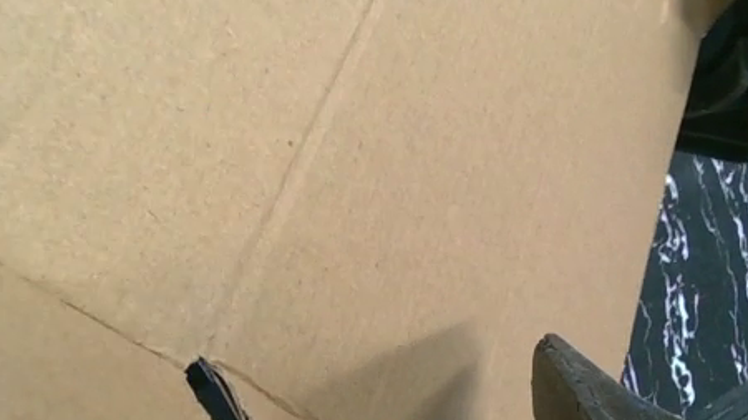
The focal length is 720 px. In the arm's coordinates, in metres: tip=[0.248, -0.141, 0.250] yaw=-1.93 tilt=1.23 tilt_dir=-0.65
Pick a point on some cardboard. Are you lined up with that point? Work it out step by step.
Cardboard: pixel (239, 103)
Going straight down, the gripper lands at: (406, 346)
Offset right in the picture: about -0.045 m
Offset up in the picture: about 0.038 m
Picture right, in the arm's axes = (cos(yaw), sin(yaw)) = (cos(-1.93), sin(-1.93)) = (-0.352, -0.936)
Picture up, in the arm's axes = (-sin(yaw), cos(yaw)) = (0.936, -0.352)
Move = offset right * picture right + offset up * picture up = -0.045 * (-0.352, -0.936) + 0.038 * (0.936, -0.352) = (0.051, 0.029) m
Target = tip + move = (0.248, -0.141) + (0.051, 0.029) = (0.299, -0.112) m
Length of the move = sqrt(0.051^2 + 0.029^2) = 0.059 m
Lined up (within 0.02 m)? 0.059 >= 0.02, so no
